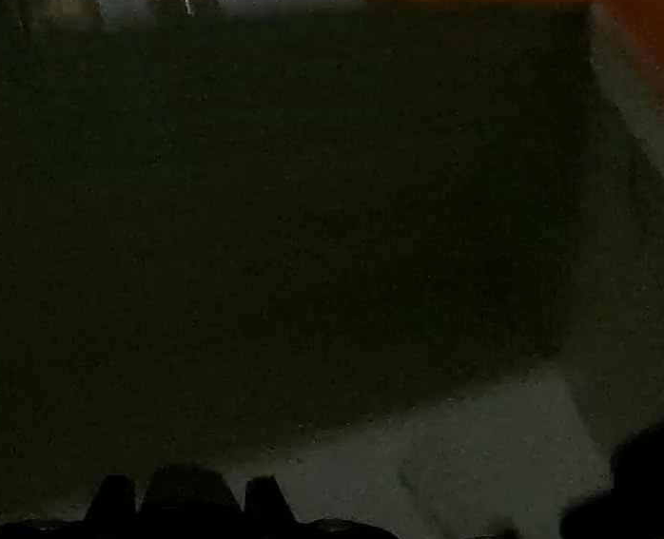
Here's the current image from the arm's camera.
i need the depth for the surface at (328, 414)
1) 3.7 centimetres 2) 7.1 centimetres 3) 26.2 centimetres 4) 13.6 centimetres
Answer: 3)
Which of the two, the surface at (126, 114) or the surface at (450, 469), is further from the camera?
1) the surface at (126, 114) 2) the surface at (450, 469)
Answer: 2)
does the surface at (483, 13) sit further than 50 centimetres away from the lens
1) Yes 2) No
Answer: 2)
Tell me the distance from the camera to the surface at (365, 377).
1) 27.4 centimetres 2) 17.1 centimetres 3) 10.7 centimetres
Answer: 1)
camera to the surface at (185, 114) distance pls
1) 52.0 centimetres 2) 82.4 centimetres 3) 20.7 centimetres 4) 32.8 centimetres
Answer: 3)
